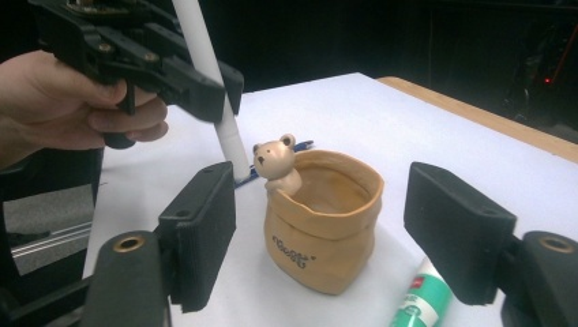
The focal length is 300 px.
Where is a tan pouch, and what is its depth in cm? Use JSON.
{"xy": [319, 221], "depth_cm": 17.3}
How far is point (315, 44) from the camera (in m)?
1.24
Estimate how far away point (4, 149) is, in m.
0.24
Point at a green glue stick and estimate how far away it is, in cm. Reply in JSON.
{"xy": [420, 312], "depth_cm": 17.3}
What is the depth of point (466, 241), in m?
0.07
